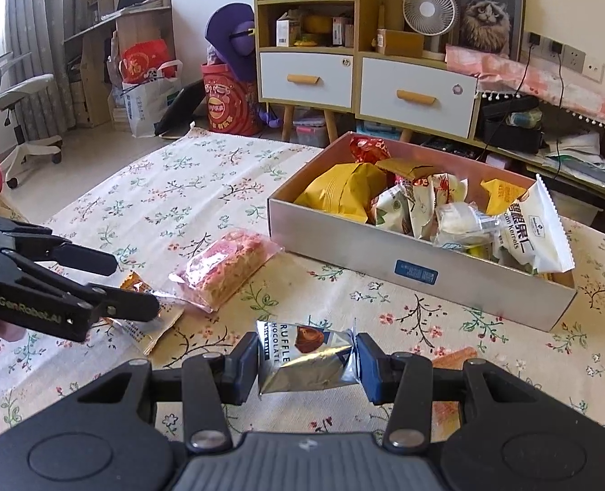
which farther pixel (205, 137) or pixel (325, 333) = pixel (205, 137)
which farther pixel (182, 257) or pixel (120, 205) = pixel (120, 205)
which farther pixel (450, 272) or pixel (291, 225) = pixel (291, 225)
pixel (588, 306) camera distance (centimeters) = 22.7
